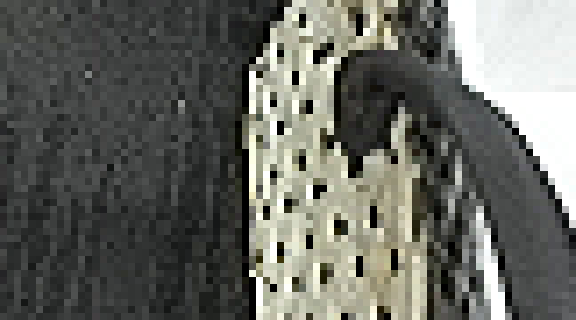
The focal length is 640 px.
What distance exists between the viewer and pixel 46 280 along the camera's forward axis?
0.278 m

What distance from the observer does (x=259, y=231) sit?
291 millimetres

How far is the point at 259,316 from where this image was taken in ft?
0.955

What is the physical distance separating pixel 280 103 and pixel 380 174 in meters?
0.096

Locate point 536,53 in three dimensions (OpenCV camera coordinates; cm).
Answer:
(12.1, -5.2, 30.6)

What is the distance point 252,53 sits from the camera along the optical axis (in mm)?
337

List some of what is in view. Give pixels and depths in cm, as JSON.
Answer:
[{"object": "basket", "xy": [337, 295], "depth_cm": 20.7}]

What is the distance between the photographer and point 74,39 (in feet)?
1.029

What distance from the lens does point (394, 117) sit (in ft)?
0.546

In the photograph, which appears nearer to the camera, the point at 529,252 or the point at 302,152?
the point at 529,252

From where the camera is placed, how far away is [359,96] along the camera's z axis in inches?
6.92

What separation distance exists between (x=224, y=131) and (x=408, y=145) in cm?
17.2

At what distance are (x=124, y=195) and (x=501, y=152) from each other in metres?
0.219

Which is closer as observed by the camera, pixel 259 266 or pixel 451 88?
pixel 451 88

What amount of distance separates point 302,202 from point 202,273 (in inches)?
3.25

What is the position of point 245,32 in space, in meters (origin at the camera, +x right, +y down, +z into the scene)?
(-0.021, -0.066, 0.340)

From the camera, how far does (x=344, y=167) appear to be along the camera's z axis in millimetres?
200

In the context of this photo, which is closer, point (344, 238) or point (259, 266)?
point (344, 238)
